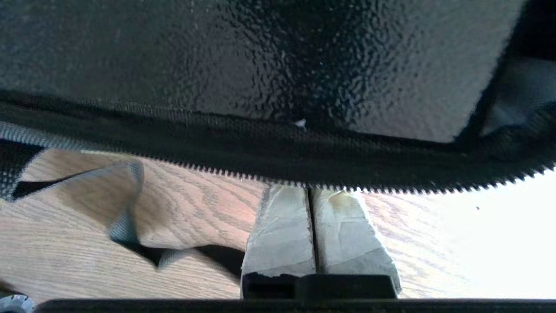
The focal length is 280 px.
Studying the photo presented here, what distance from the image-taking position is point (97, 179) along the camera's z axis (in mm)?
258

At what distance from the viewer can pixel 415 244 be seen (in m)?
0.273

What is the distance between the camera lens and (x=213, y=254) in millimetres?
294

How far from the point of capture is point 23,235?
298 mm

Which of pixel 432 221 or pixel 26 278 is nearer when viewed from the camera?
pixel 432 221

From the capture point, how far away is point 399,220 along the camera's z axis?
26.0 cm

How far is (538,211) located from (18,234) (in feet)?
1.693

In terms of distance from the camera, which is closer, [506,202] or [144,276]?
[506,202]

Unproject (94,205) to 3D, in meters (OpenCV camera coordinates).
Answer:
(-0.182, 0.046, 0.273)

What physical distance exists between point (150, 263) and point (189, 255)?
0.164ft

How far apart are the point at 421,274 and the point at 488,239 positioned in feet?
0.237

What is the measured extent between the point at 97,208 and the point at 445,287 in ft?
1.212

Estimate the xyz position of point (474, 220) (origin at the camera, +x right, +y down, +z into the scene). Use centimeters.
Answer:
(18.0, 5.7, 25.5)

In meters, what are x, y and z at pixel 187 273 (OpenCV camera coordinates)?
(-0.102, 0.128, 0.311)

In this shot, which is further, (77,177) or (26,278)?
(26,278)

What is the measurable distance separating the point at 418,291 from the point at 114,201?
1.087 feet

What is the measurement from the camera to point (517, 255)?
0.272m

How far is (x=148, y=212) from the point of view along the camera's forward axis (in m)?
0.273

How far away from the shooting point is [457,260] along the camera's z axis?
27.9 cm

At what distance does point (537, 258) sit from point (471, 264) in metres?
0.060

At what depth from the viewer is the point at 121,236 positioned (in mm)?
290
